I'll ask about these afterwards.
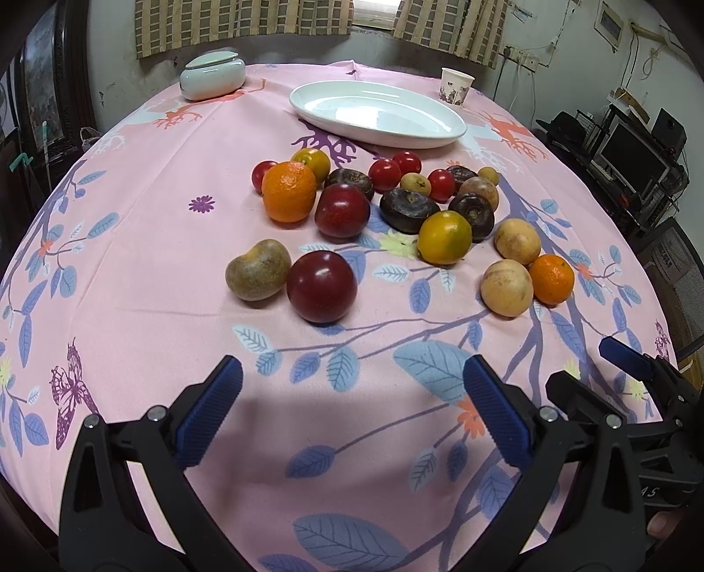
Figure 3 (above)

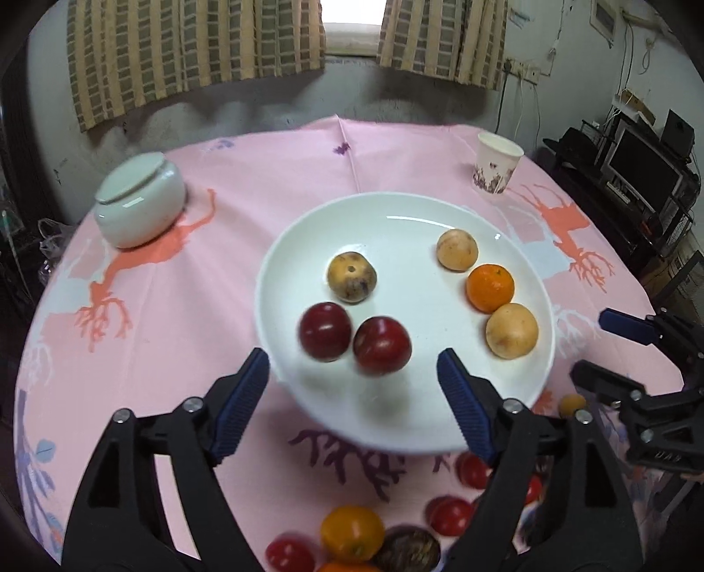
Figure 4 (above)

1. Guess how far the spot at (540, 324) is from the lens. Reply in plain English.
Somewhere near 19.1 cm.
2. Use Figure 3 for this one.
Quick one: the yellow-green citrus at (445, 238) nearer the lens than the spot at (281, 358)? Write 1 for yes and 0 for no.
0
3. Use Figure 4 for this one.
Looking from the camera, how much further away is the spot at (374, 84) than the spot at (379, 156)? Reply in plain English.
Approximately 36.4 cm.
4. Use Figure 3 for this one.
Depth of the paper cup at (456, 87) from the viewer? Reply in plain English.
41.5 cm or so.
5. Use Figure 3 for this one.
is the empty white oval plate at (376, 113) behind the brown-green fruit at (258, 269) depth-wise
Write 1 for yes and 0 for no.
1
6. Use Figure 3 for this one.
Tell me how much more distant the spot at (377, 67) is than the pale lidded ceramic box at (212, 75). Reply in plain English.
The spot at (377, 67) is farther by 54.4 cm.
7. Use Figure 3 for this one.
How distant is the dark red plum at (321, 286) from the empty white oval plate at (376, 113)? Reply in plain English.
Best guess: 33.9 cm.
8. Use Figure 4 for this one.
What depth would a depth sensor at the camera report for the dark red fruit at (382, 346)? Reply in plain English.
The dark red fruit at (382, 346) sits about 16.2 cm away.
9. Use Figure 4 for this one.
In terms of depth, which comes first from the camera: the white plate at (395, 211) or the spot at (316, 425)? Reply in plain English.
Should be the spot at (316, 425).
